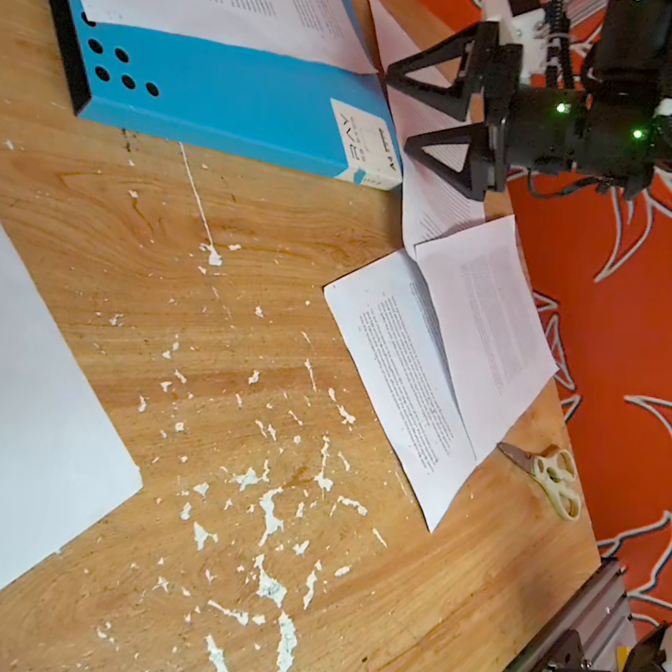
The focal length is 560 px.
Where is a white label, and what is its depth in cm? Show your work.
Pixel: (367, 136)
Edges: (363, 110), (370, 185)
Apparent size = √((370 − 363)² + (185 − 110)²) = 75 px
Real size ≈ 6.8 cm
Distance from the camera = focal length × real size / apparent size = 560 × 6.8 / 75 = 50.8 cm
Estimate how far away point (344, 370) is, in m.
0.435
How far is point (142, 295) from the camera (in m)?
0.315
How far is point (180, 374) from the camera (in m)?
0.321
